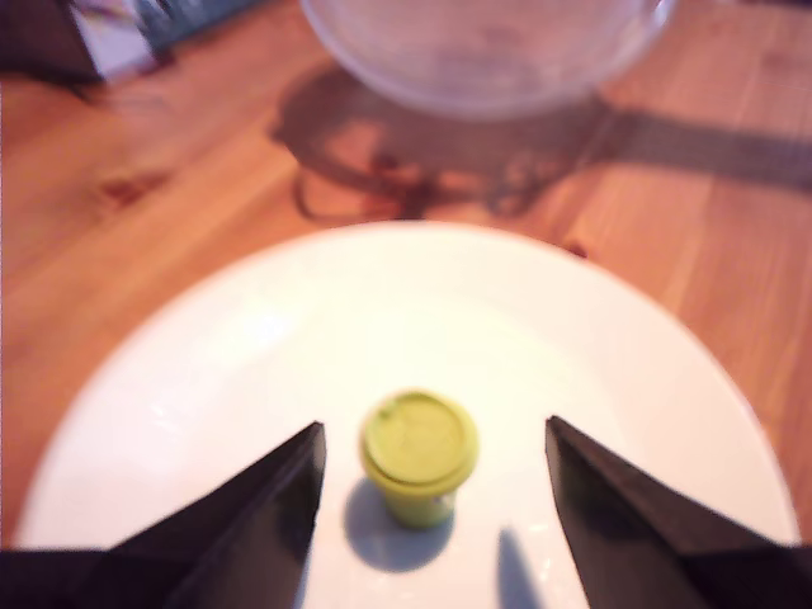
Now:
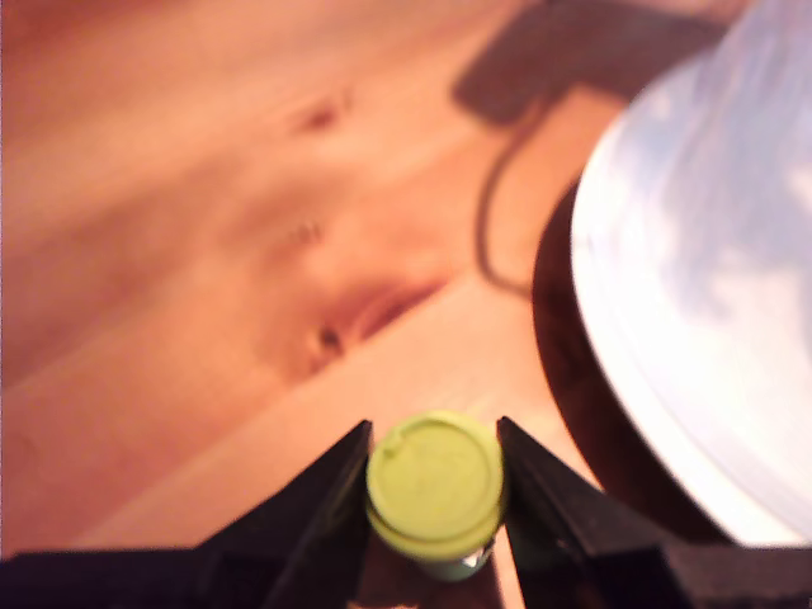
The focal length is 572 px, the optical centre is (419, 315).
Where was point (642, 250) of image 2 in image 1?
[140, 493]
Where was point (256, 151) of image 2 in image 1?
out of view
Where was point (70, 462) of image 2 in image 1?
out of view
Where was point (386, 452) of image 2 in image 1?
moved
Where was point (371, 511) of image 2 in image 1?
on the gripper
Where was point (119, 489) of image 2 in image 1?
out of view
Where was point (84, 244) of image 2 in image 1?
out of view
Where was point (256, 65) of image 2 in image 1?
out of view
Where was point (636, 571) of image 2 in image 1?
on the gripper
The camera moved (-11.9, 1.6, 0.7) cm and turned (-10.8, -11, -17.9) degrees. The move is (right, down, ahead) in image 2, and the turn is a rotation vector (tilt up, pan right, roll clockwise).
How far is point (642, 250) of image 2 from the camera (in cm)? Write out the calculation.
In image 1: (140, 493)
Lens distortion: small
Corrected for the turn = (140, 493) rotated by (10.8, 11, 17.9) degrees = (249, 305)
Shift in x = 249 - 642 = -393 px
Pixels from centre = 249 - 419 = -170 px
Depth = (focal length * move right - pixels from centre * move ahead) / shift = (572 * (-11.9) - (-170) * 0.7) / (-393) = (-6806.8 - (-119)) / (-393) = -6687.8 / (-393) = 17.0 cm
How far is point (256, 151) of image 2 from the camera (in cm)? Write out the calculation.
In image 1: out of view, so can't triangulate
Depth by eye ≈ 20.8 cm
